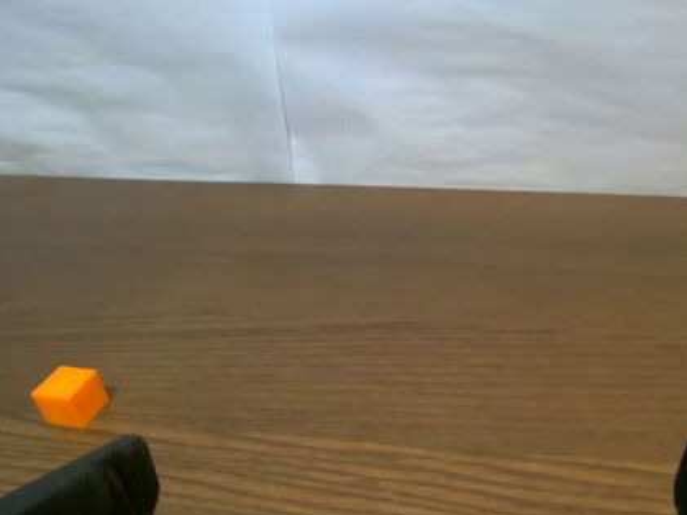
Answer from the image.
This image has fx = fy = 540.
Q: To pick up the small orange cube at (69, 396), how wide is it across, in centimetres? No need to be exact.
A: 4
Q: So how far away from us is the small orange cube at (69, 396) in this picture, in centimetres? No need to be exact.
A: 32
